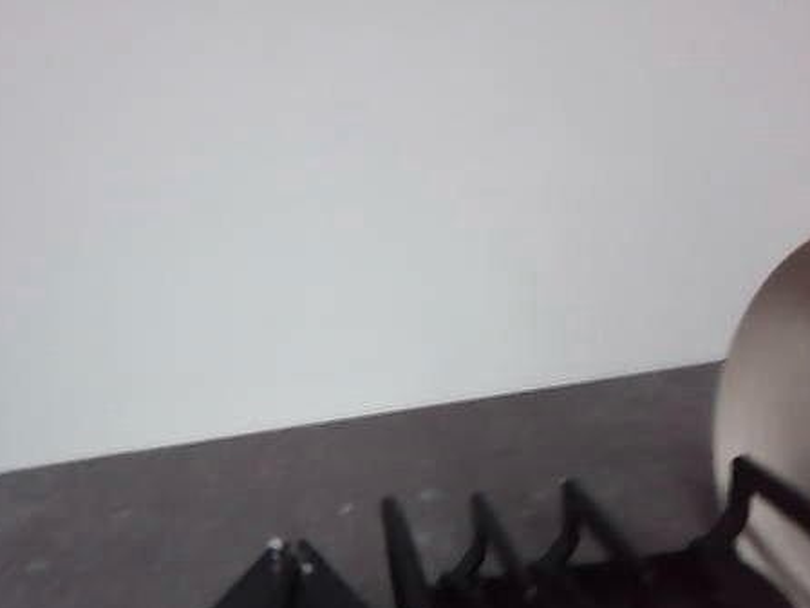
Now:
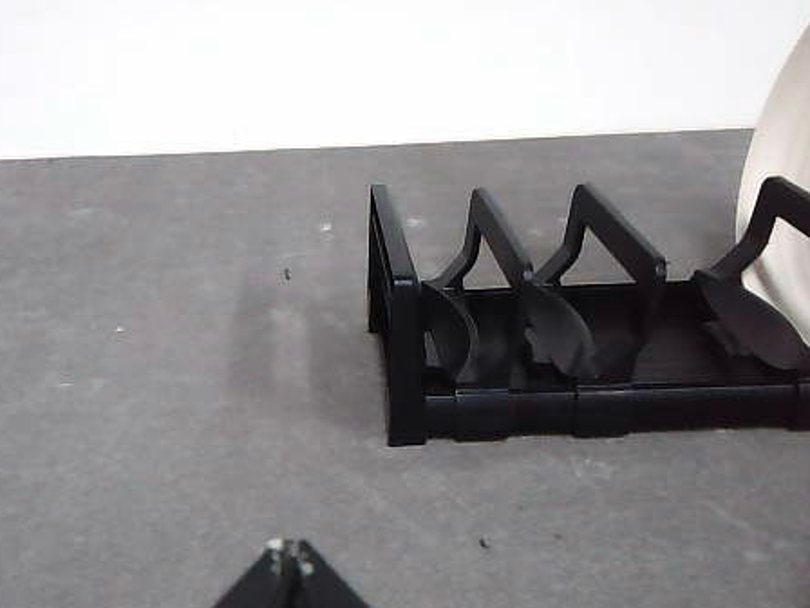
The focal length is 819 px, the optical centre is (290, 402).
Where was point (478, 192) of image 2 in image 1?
[477, 496]
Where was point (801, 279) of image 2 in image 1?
[790, 543]
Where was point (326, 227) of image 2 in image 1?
[347, 508]
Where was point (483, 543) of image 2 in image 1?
out of view
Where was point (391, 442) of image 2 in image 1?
out of view
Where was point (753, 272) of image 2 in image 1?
[743, 538]
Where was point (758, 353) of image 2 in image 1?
out of view
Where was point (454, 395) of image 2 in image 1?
out of view
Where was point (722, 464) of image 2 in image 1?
out of view
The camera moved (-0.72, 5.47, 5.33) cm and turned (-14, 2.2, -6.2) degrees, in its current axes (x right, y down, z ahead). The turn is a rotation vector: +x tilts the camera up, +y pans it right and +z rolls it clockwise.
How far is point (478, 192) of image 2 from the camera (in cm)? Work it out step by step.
Same point in image 1: (477, 496)
Lens distortion: small
Without the rotation = (477, 496) rotated by (14, -2.2, 6.2) degrees = (444, 313)
Shift in y = 313 − 192 = 121 px
Pixels from centre = 313 − 402 = -89 px
Depth = (focal length × move down − pixels from centre × move ahead) / shift = (819 × 5.47 − (-89) × 5.33) / 121 = (4479.93 − (-474.37)) / 121 = 4954.3 / 121 = 40.9 cm
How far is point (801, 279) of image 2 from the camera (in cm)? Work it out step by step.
Same point in image 1: (790, 543)
Lens distortion: small
Without the rotation = (790, 543) rotated by (14, -2.2, 6.2) degrees = (732, 390)
Shift in y = 390 − 279 = 111 px
Pixels from centre = 390 − 402 = -12 px
Depth = (focal length × move down − pixels from centre × move ahead) / shift = (819 × 5.47 − (-12) × 5.33) / 111 = (4479.93 − (-63.96)) / 111 = 4543.89 / 111 = 40.9 cm
